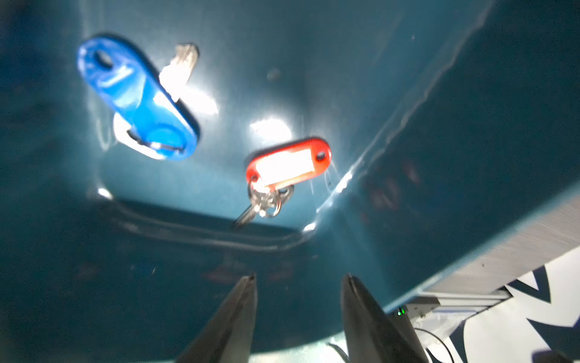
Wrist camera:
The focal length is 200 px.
- sideways offset of the storage box at [455, 140] from fingertips: right by 2.7 inches
- the blue-tagged key at [138, 96] fingertip range: 4.0 inches
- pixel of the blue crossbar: not in this picture
